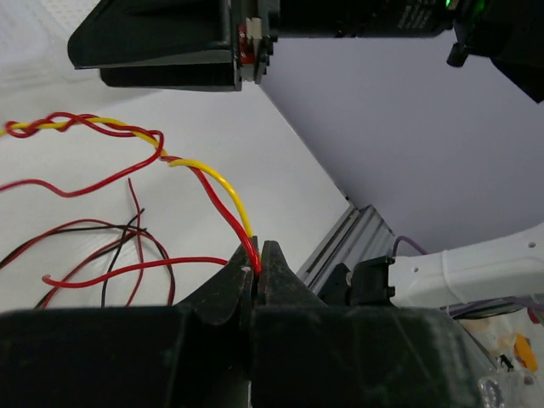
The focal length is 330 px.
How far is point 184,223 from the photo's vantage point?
0.45 meters

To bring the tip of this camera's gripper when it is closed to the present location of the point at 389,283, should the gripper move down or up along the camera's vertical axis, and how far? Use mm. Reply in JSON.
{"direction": "down", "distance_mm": 78}

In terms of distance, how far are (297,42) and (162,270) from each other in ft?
1.70

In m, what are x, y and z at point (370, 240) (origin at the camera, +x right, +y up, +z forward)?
(0.200, -0.067, 0.695)

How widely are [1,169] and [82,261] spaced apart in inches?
5.00

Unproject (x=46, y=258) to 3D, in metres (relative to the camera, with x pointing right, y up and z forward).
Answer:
(-0.233, -0.051, 0.336)

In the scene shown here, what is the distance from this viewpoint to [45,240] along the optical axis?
13.52 inches

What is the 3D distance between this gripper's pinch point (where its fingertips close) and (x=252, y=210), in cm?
38.8

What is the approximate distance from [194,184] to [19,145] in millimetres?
209

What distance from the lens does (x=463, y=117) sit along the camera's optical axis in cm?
57.5

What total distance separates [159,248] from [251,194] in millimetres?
188

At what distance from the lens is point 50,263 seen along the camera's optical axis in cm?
33.7

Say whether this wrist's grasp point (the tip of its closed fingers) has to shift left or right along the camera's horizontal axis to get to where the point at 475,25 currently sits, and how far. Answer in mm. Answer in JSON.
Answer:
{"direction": "right", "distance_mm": 106}

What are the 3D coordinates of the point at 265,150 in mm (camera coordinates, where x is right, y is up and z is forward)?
(-16, 109, 620)

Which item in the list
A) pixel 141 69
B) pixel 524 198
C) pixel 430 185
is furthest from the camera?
pixel 430 185

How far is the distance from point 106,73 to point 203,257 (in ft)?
0.91

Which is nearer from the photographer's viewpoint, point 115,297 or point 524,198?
point 115,297

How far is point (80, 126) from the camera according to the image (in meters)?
0.42

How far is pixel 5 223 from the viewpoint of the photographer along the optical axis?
12.93 inches

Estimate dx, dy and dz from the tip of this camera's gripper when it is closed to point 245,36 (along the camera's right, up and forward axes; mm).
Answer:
(-8, 99, 10)

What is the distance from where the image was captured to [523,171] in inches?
22.17

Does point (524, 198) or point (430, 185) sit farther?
point (430, 185)

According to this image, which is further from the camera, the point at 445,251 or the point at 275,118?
the point at 275,118

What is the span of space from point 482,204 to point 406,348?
2.315ft

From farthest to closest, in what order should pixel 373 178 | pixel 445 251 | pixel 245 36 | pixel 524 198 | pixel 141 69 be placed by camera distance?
pixel 373 178 > pixel 524 198 > pixel 445 251 > pixel 141 69 > pixel 245 36

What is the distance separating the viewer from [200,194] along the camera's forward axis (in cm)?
48.7

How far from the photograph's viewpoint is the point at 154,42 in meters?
0.16
